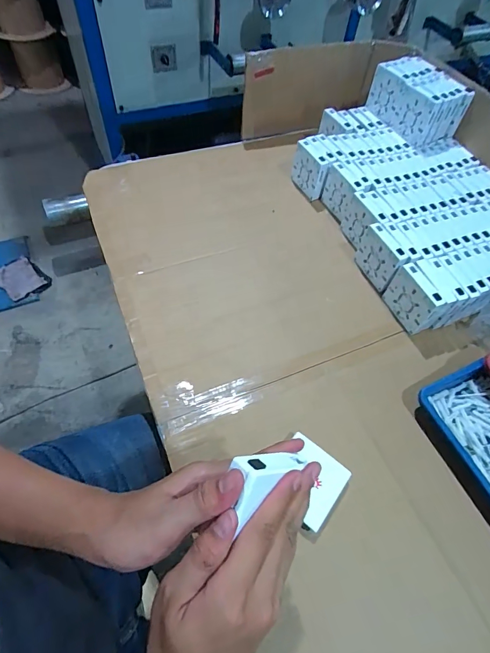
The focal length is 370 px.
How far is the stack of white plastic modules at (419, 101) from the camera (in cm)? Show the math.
Opposite edges: (374, 74), (458, 126)
Actual size: about 20.5 cm
Size in the image = sqrt((458 - 374)^2 + (126 - 74)^2) = 99 px
Depth = focal length * actual size / size in the image = 370 * 20.5 / 99 = 76.6 cm
